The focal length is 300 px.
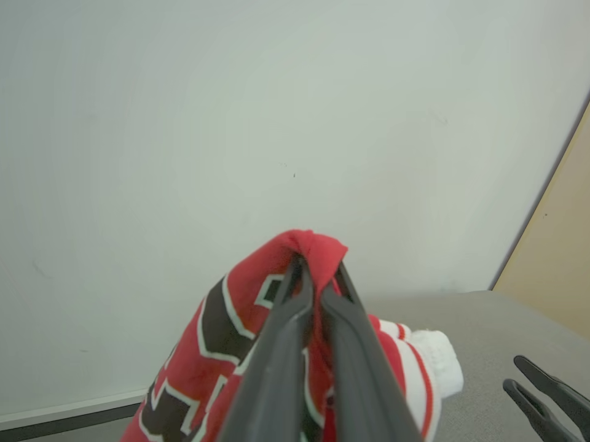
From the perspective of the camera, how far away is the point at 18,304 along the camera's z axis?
46.3cm

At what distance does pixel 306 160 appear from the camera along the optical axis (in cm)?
64.5

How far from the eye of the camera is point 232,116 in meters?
0.534

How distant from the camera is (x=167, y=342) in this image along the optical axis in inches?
24.69

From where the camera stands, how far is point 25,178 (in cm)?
41.9

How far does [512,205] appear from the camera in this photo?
1233 mm

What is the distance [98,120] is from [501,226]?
145.7cm

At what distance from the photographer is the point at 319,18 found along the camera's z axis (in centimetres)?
54.5

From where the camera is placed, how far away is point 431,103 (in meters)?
0.769

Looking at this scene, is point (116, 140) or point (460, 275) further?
point (460, 275)

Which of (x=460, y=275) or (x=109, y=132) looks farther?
(x=460, y=275)

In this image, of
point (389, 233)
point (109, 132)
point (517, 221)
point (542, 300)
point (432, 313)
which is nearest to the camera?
point (109, 132)

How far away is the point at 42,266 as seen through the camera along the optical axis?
1.523ft

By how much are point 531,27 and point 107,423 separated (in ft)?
4.970

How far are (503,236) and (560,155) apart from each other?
18.00 inches

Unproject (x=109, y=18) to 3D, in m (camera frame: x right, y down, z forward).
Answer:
(-0.246, -0.269, 0.406)

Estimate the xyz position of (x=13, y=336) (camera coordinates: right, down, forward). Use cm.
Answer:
(-45.5, 18.7, 47.4)

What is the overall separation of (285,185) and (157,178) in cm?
24.7

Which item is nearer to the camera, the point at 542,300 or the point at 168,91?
the point at 168,91

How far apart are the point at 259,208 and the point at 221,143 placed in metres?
0.151

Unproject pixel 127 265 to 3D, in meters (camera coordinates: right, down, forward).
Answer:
(-0.294, 0.079, 0.531)

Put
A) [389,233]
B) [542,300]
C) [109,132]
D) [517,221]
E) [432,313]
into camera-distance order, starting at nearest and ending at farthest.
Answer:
[109,132] < [432,313] < [389,233] < [542,300] < [517,221]

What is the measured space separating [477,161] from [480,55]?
0.330m
